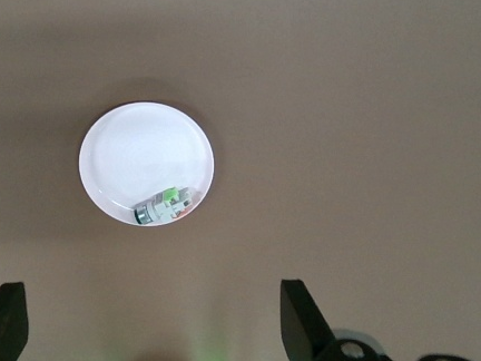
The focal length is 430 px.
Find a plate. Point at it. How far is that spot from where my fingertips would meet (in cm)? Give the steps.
Where the fingertips would meet: pixel (153, 289), depth ≈ 16.4 cm
Plate: pixel (147, 155), depth ≈ 60.0 cm
Forward = object depth - fingertip depth = 60.0 - 16.4 = 43.6 cm
Right of the fingertips ≈ -3.7 cm
Down from the fingertips ≈ -2.7 cm
Total distance = √(forward² + right² + down²) = √(43.6² + (-3.7)² + (-2.7)²) = 43.8 cm
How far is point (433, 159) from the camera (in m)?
0.611
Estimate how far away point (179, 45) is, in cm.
55.4
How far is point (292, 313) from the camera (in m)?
0.132
